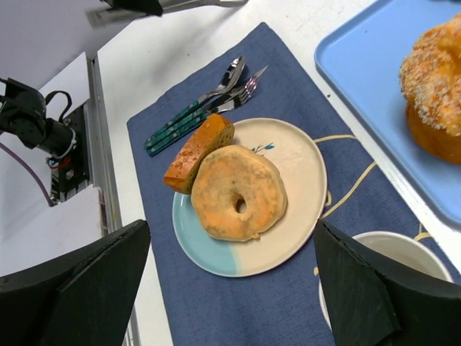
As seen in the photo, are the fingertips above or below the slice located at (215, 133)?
below
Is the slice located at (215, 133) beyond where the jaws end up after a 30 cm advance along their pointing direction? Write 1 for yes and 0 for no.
0
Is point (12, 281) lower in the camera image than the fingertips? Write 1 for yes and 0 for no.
1
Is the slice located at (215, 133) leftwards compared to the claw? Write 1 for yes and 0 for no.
1
